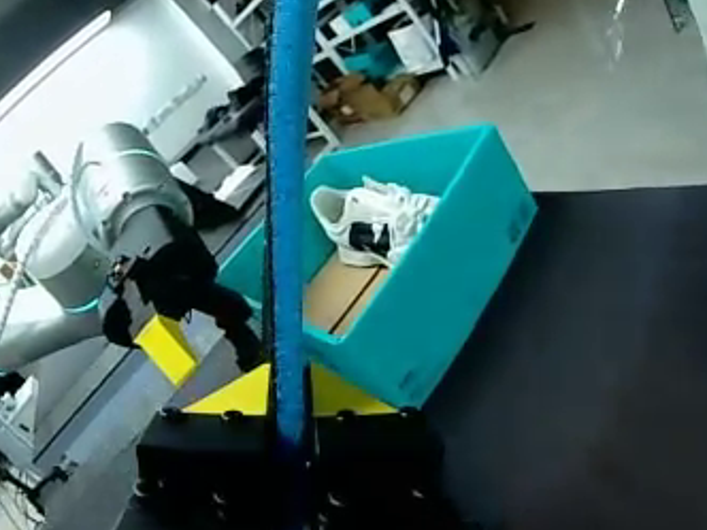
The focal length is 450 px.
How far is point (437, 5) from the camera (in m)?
2.903
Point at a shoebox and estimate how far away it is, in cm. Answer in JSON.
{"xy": [395, 343], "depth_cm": 38.9}
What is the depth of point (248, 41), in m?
4.762
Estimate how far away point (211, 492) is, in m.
0.067
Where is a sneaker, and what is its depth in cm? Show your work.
Location: (375, 220)
Edge pixels: (373, 181), (373, 265)
Size in the image = 265 - 181 = 84 px
Physical size: about 11.9 cm
Depth = focal length * physical size / size in the image = 450 * 11.9 / 84 = 63.8 cm
